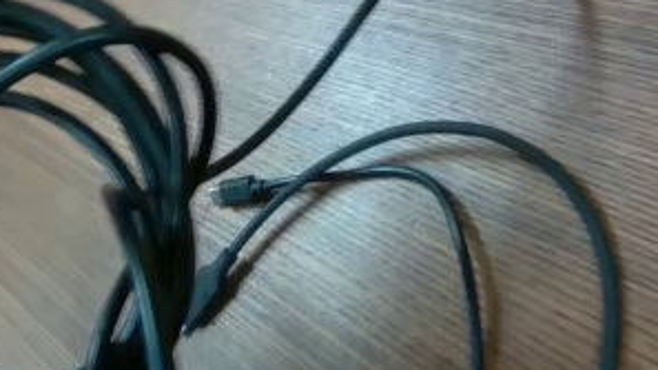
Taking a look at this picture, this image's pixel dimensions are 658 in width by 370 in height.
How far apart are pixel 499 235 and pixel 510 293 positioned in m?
0.018

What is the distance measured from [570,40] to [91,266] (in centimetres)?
21.2

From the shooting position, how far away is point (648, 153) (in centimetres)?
21.3

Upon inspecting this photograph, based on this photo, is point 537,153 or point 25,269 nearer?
point 537,153

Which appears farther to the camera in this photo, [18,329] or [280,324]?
[18,329]

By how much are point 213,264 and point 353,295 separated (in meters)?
0.062

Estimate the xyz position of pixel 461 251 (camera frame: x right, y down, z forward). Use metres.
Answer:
(0.039, 0.021, 0.230)

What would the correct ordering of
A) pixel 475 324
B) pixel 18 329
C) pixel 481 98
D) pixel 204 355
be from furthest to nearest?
pixel 18 329 → pixel 204 355 → pixel 481 98 → pixel 475 324

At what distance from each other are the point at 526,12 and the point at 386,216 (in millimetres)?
77

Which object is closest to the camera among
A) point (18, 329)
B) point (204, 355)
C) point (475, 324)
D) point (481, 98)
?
point (475, 324)

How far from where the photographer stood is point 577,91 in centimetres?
22.9

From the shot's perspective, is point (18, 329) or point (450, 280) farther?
point (18, 329)

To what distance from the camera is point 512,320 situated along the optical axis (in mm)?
216

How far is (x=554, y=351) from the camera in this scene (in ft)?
0.684

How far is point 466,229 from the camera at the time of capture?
0.762ft

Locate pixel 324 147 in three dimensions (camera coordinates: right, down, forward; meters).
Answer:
(-0.003, -0.014, 0.269)

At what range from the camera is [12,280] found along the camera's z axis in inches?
13.65

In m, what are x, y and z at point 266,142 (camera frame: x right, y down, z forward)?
(-0.025, -0.016, 0.285)

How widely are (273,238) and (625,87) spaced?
12.2cm

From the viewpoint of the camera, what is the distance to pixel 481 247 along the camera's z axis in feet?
0.749

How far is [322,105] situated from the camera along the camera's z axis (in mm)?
276

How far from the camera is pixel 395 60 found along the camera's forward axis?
0.265 meters
